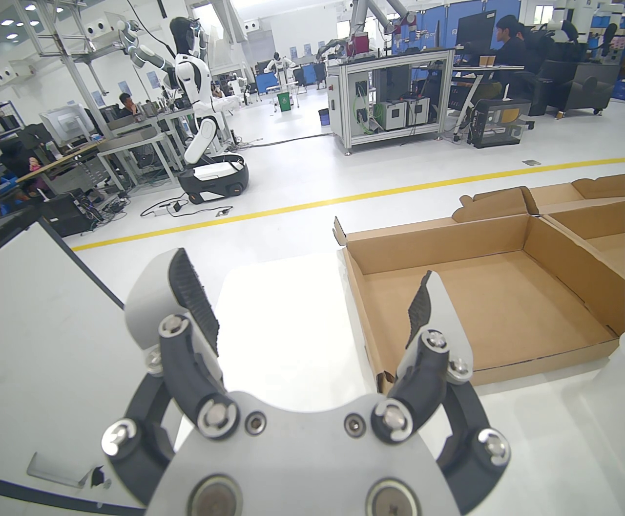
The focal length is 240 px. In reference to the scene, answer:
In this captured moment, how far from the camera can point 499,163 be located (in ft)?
6.82

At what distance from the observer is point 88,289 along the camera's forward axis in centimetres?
45.4

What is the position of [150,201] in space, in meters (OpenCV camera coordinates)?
(-1.908, -0.739, 2.822)

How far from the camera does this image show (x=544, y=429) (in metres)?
0.21

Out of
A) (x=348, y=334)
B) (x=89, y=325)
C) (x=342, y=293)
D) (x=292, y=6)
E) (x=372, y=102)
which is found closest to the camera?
(x=348, y=334)

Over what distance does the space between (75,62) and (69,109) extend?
65.4cm

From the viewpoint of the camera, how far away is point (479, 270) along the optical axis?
1.221 feet

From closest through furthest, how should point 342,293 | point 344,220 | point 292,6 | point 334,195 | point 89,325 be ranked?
point 342,293 < point 89,325 < point 344,220 < point 334,195 < point 292,6

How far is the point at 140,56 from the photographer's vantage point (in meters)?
2.33

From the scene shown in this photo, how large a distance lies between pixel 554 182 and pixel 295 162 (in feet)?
8.27

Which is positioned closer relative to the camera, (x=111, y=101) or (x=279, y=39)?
(x=111, y=101)

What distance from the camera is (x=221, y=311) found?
0.41 metres

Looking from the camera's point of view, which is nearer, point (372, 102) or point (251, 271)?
point (251, 271)

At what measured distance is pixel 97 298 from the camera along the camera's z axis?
47.2 centimetres

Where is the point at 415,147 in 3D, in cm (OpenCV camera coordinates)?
(128.9, -132.0, 266.4)

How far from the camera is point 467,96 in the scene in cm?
243.8

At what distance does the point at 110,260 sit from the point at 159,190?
1470 millimetres

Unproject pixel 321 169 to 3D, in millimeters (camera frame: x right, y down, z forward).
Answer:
(193, -1032, 2625)

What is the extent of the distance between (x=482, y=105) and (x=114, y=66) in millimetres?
5804

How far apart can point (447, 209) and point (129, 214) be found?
323.9 centimetres

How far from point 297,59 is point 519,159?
205.86 inches

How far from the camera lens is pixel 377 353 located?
0.23m

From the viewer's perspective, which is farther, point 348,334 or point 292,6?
point 292,6
